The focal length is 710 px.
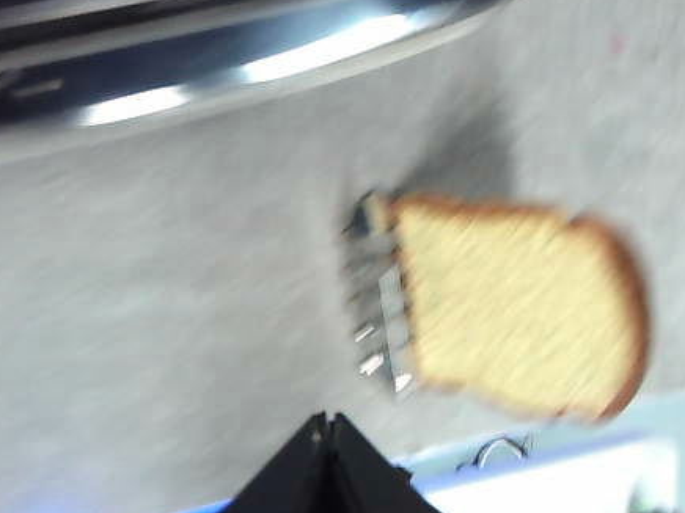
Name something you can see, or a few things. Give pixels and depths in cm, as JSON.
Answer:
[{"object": "bread", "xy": [520, 308], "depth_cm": 36.0}, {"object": "rack", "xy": [376, 292], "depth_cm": 41.8}]

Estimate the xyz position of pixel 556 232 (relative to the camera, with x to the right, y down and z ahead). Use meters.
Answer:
(0.098, -0.011, 0.330)

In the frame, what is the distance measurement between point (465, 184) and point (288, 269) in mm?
127

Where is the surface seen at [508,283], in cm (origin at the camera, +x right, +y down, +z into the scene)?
(8.4, 1.4, 36.1)

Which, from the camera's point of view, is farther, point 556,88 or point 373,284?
point 556,88

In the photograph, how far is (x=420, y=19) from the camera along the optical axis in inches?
7.98

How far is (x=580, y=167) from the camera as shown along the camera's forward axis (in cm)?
48.1

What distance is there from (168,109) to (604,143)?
385 millimetres

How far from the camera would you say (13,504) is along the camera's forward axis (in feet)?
1.087

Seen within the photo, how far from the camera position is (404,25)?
20.0 centimetres

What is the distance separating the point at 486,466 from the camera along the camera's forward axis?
0.481 meters

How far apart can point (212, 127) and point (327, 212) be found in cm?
7.8

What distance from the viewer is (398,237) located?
0.415 metres

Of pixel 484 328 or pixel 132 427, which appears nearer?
pixel 132 427

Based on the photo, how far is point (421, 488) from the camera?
0.457 meters

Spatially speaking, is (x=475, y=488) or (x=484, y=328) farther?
(x=475, y=488)

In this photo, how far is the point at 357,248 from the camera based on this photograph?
0.409 metres

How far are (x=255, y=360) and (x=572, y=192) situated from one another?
243 mm
